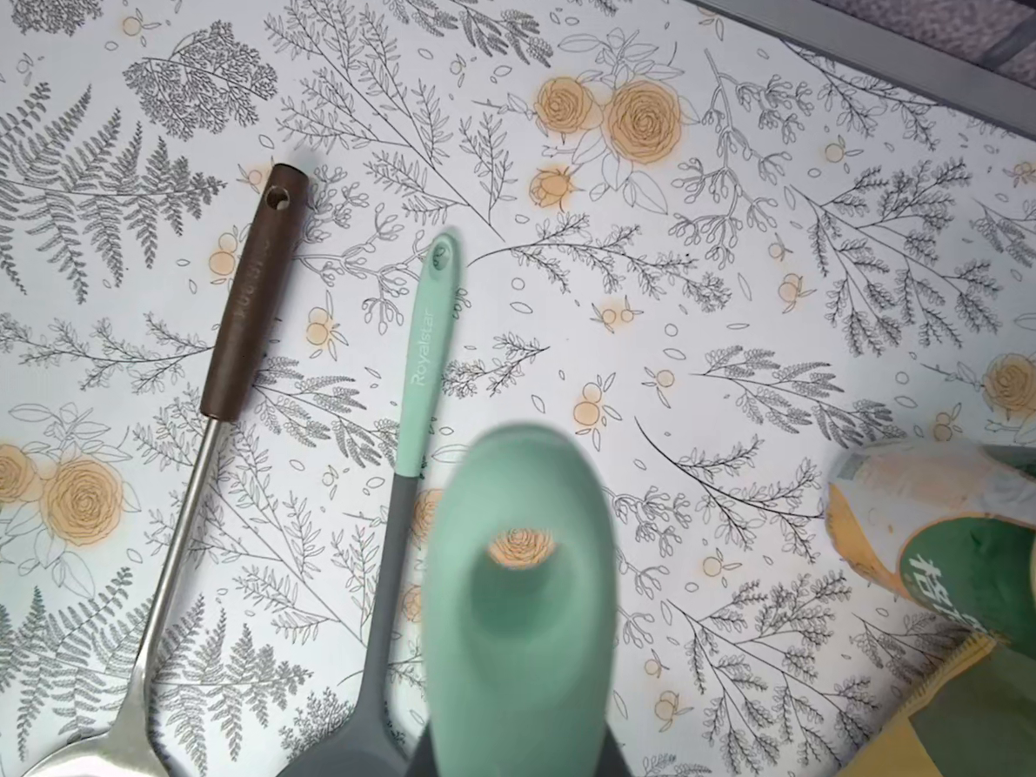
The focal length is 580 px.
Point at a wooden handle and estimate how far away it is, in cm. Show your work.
Pixel: (274, 234)
Edge pixels: (217, 420), (294, 168)
Size in the image = √((294 - 217)² + (420 - 168)²) = 264 px
Physical size ≈ 11.7 cm
Depth = focal length · physical size / size in the image = 580 · 11.7 / 264 = 25.7 cm
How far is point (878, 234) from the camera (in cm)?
29.5
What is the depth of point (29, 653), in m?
0.29
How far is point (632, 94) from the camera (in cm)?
29.7
